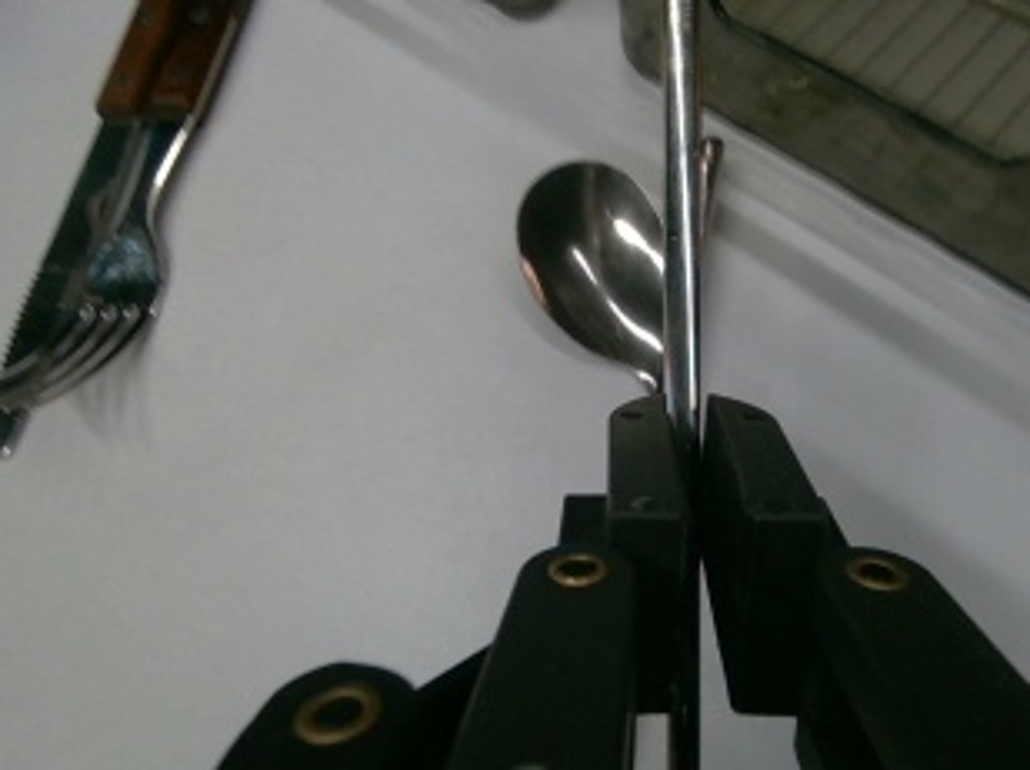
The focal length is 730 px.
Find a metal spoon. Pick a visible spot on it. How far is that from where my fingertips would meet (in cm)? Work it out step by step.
Where the fingertips would meet: pixel (670, 442), depth: about 11.2 cm
Metal spoon: pixel (585, 225), depth: about 16.9 cm
Ahead = object depth - fingertip depth = 16.9 - 11.2 = 5.7 cm
Right of the fingertips: about -1.5 cm
Down from the fingertips: about -4.7 cm
Distance = sqrt(ahead^2 + right^2 + down^2) = sqrt(5.7^2 + (-1.5)^2 + (-4.7)^2) = 7.5 cm
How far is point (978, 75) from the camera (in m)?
0.136
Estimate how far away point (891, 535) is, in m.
0.148
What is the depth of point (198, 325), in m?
0.189
